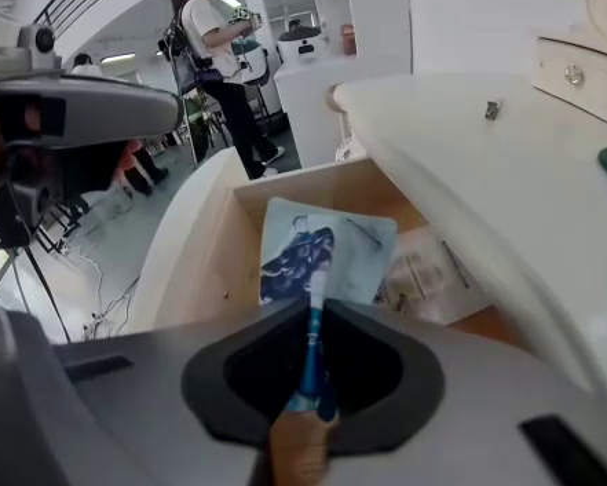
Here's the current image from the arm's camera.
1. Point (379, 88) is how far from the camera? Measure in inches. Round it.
9
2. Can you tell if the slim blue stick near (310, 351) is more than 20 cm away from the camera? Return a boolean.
false
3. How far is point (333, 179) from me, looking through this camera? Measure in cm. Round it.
24
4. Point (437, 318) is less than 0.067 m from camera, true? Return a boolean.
false
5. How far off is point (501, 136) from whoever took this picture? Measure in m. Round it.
0.10
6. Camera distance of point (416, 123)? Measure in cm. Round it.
13
